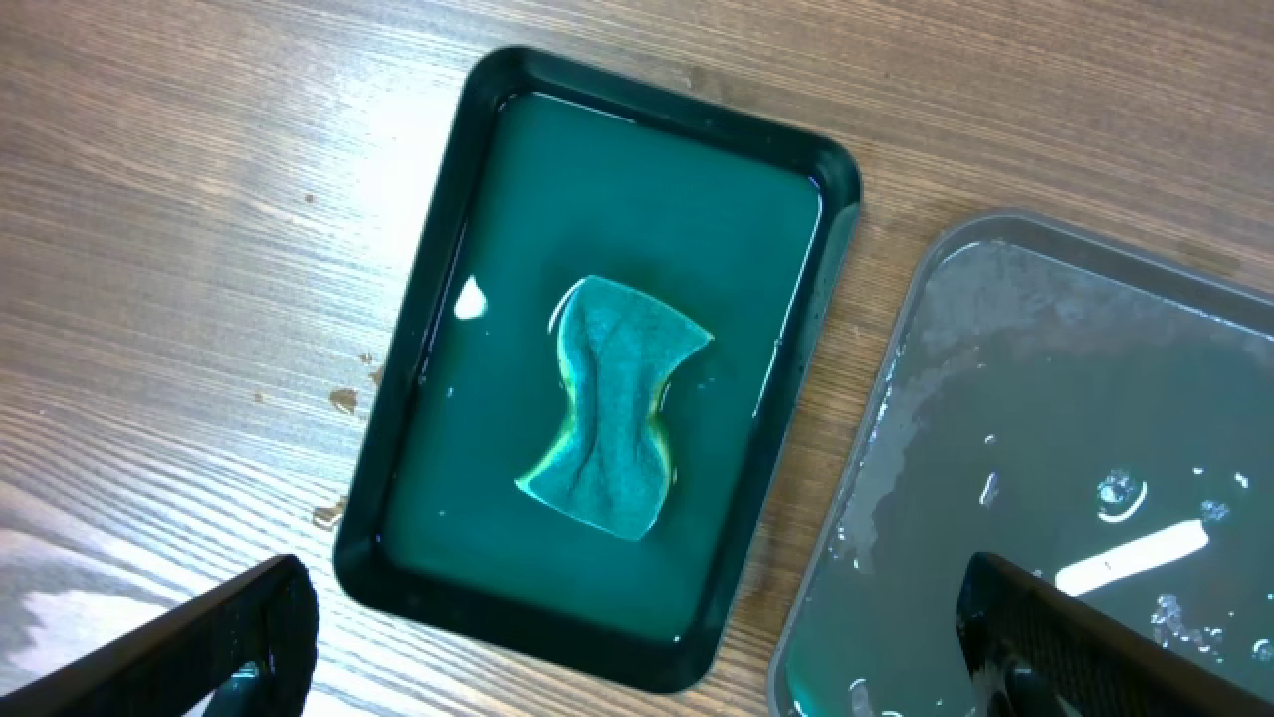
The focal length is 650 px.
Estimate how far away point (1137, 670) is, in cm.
6.2
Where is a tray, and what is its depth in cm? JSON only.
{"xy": [612, 180], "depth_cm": 32.9}
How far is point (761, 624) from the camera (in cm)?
34.3
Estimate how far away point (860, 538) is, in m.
0.338
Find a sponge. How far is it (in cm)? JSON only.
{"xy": [600, 478], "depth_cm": 30.9}
